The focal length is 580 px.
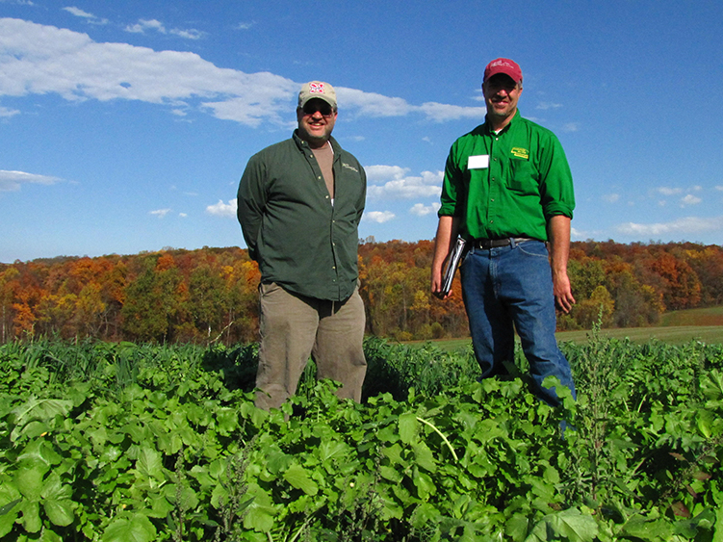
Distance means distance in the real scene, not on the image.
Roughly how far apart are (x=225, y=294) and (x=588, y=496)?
14.7 metres

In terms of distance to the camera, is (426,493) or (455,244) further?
(455,244)

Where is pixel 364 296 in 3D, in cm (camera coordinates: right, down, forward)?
(10, 77, 1805)

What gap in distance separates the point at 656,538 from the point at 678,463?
94 cm

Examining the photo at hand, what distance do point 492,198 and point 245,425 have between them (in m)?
1.75

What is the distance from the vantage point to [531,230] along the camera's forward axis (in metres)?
3.08

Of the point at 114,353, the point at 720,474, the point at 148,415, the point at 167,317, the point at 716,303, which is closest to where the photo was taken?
the point at 720,474

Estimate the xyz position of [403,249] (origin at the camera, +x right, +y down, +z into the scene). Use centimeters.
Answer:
(138, -69, 1883)

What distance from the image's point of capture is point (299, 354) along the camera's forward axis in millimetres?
3324

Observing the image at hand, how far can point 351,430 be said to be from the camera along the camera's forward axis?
227 centimetres

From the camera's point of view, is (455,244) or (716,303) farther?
(716,303)

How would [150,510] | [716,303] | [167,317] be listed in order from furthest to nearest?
[716,303], [167,317], [150,510]

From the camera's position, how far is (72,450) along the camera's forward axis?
1.87 metres

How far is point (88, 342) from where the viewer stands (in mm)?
5292

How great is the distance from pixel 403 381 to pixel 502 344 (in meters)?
1.51

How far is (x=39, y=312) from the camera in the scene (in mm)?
14287

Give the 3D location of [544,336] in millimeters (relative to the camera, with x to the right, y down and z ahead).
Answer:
(951, 340, 3005)

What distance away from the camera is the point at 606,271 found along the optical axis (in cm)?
1476

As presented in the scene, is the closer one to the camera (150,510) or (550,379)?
(150,510)

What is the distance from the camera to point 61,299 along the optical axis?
1492 cm

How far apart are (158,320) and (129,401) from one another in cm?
1320

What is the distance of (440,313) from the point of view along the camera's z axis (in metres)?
18.1

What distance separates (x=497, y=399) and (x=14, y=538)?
6.22ft
